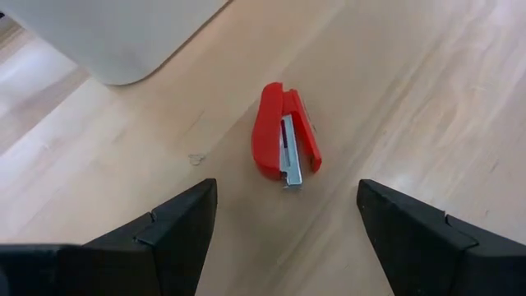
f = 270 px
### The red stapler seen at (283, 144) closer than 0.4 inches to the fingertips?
No

